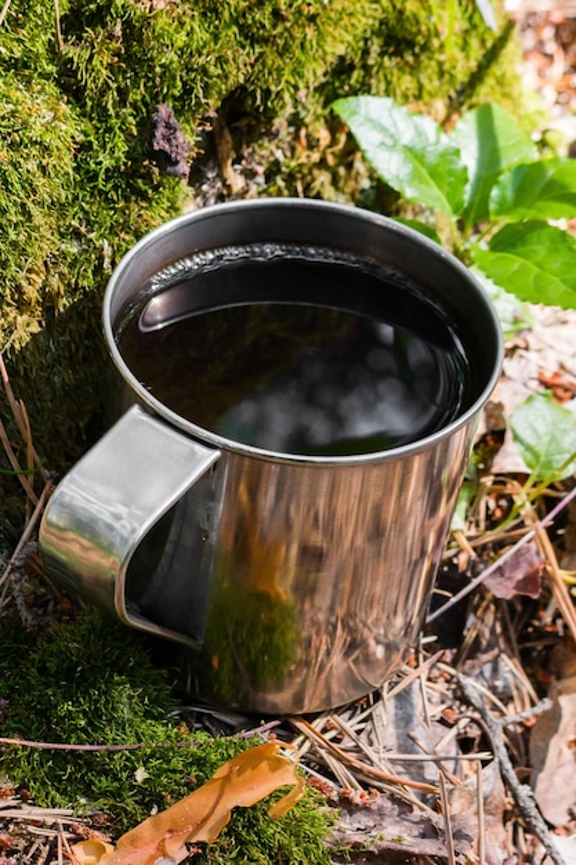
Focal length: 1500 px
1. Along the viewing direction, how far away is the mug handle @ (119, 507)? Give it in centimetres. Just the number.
29.1
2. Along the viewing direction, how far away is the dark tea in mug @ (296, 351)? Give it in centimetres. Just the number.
35.6
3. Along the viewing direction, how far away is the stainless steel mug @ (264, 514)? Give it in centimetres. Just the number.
30.6
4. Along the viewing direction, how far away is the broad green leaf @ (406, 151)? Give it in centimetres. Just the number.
40.1
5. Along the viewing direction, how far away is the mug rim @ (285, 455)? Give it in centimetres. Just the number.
29.6
